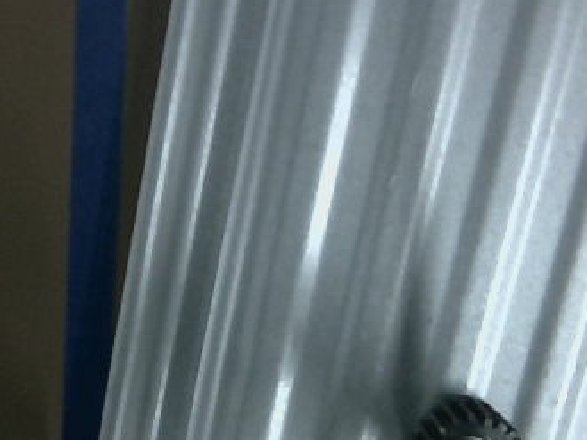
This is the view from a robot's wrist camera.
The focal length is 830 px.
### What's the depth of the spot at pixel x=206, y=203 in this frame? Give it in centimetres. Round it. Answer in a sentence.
The spot at pixel x=206, y=203 has a depth from the camera of 17 centimetres.

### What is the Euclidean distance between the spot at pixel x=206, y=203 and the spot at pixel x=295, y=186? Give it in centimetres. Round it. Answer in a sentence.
The segment joining the spot at pixel x=206, y=203 and the spot at pixel x=295, y=186 has a length of 2 centimetres.

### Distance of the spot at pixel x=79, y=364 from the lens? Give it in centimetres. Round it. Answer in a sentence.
Measured from the camera, the spot at pixel x=79, y=364 is 17 centimetres away.

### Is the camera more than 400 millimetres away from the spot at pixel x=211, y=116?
no

